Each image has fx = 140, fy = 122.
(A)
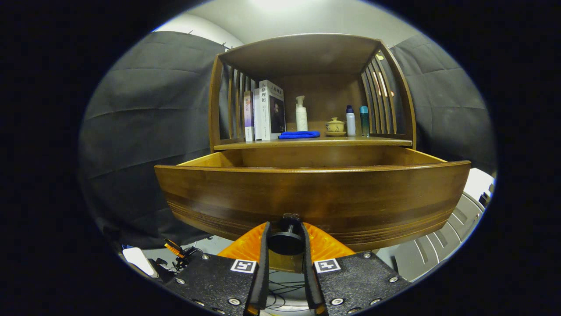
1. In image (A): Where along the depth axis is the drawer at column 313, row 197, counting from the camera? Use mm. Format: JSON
{"estimate_mm": 126}
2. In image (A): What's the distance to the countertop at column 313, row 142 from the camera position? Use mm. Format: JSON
{"estimate_mm": 306}
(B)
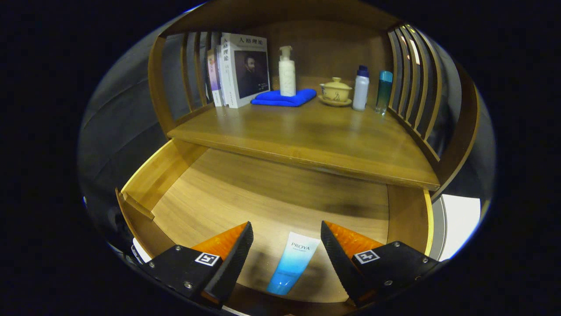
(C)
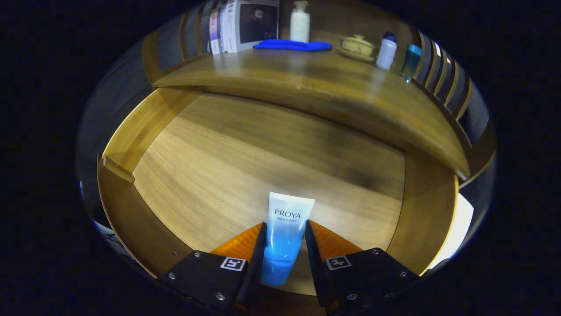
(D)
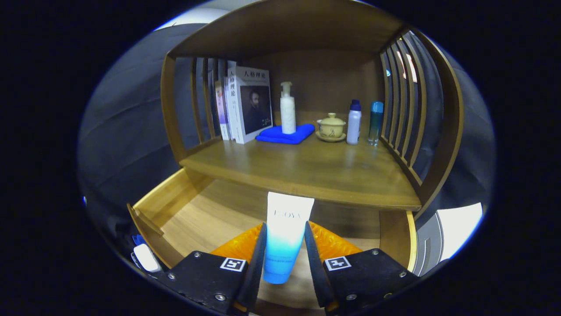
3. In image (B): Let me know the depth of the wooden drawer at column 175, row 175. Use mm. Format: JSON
{"estimate_mm": 287}
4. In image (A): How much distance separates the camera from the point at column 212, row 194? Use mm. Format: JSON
{"estimate_mm": 155}
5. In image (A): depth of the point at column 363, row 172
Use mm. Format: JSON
{"estimate_mm": 110}
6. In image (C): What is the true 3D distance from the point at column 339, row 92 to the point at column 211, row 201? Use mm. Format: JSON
{"estimate_mm": 198}
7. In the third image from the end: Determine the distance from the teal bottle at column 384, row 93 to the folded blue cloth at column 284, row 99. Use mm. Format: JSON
{"estimate_mm": 265}
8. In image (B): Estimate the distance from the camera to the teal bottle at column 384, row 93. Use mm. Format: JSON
{"estimate_mm": 255}
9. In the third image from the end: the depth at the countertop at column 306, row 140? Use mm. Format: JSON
{"estimate_mm": 188}
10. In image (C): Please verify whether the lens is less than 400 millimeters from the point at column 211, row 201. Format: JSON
{"estimate": true}
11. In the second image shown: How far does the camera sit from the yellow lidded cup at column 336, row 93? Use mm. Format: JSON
{"estimate_mm": 285}
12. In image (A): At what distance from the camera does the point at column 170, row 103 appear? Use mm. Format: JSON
{"estimate_mm": 645}
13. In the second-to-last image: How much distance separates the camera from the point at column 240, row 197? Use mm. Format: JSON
{"estimate_mm": 172}
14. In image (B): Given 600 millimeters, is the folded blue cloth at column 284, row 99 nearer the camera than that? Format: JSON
{"estimate": true}
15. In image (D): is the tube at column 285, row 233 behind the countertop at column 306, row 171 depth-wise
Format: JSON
{"estimate": false}
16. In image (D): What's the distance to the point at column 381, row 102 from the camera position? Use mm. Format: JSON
{"estimate_mm": 349}
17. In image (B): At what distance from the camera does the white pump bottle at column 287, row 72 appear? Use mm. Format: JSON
{"estimate_mm": 304}
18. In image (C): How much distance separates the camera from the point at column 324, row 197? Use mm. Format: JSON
{"estimate_mm": 173}
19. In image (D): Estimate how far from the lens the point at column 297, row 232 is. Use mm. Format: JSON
{"estimate_mm": 131}
